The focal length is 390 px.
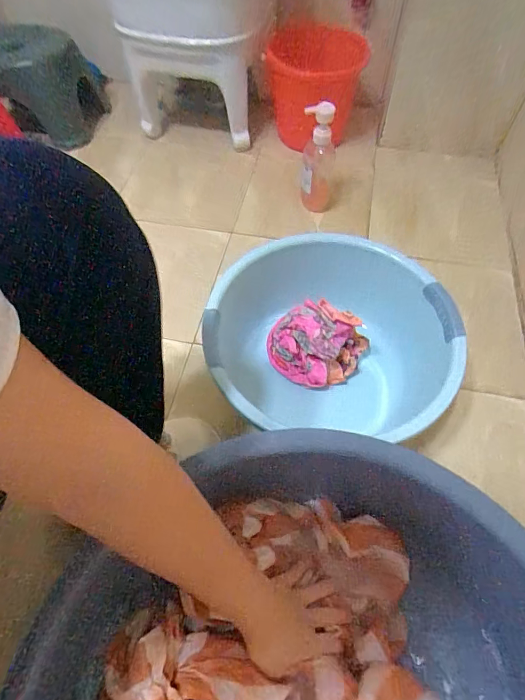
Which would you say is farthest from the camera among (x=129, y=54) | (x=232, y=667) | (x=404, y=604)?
(x=129, y=54)

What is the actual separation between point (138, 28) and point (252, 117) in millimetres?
335

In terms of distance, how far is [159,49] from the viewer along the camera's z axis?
2.839 ft

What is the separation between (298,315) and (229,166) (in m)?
0.570

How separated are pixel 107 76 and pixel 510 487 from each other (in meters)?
1.321

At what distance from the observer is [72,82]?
107.5cm

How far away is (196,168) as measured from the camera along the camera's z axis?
3.417 feet

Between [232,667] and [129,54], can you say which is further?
[129,54]

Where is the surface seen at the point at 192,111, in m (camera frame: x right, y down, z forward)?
(-0.192, -0.653, 1.073)

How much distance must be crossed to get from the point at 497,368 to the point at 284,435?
18.90 inches

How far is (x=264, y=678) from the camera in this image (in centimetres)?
36.3

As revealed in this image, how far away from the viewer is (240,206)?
3.574 feet

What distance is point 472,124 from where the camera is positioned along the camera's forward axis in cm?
100.3

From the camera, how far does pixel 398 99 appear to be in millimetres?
1034

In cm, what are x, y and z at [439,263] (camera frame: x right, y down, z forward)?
(37.8, -18.4, 83.6)

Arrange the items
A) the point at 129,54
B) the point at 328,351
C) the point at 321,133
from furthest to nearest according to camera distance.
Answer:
the point at 129,54
the point at 321,133
the point at 328,351

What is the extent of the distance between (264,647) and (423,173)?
908 mm

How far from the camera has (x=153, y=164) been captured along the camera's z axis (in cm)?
112.3

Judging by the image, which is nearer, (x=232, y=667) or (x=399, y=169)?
(x=232, y=667)

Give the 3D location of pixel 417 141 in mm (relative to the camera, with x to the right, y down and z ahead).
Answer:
(424, -570, 1071)

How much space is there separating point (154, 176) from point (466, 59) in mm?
840

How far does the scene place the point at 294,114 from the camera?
0.982 m

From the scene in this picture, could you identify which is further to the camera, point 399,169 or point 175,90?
point 175,90
